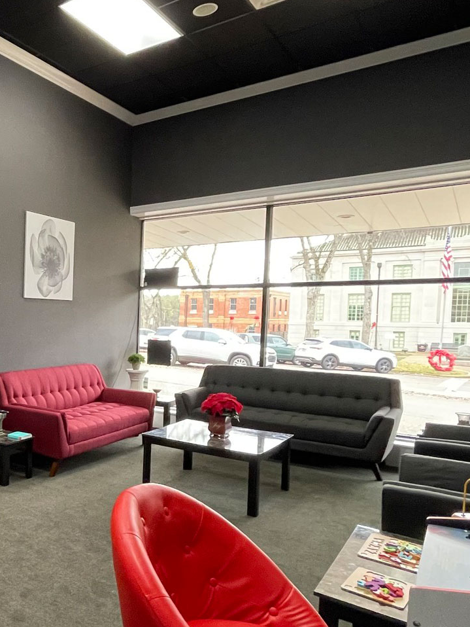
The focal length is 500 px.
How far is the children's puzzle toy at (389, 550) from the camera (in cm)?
196.5
